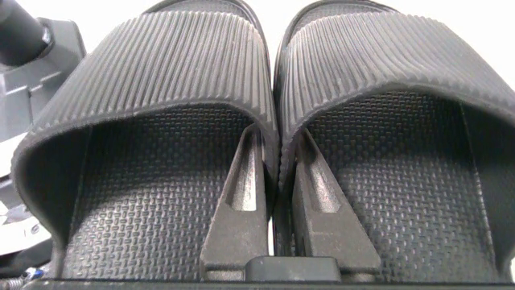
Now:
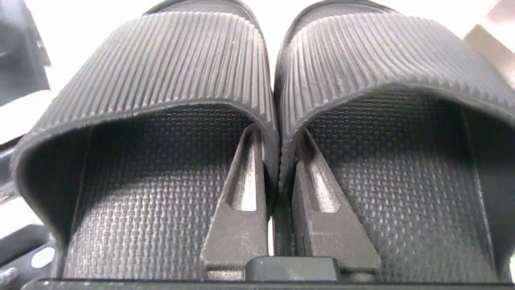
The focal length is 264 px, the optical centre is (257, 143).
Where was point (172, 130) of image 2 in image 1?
moved
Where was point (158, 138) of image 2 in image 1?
moved
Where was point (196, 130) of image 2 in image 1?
moved
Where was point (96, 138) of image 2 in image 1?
on the gripper
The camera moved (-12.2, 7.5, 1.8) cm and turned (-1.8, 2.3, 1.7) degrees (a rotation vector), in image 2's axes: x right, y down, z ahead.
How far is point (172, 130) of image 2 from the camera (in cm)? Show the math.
Same point in image 1: it moved, so can't triangulate
Depth by eye ≈ 11.6 cm
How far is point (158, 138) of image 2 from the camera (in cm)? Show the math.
Same point in image 1: it moved, so can't triangulate
Depth by eye ≈ 11.5 cm
